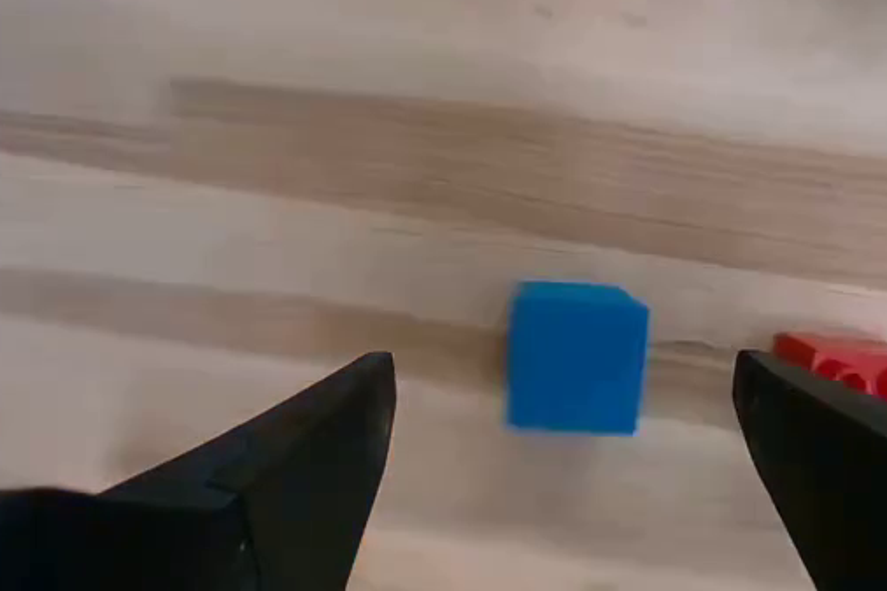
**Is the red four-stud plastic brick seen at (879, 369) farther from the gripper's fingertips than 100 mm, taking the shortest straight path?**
Nope

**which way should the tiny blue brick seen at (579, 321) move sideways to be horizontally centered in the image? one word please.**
left

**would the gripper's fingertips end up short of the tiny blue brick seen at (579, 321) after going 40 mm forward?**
Nope

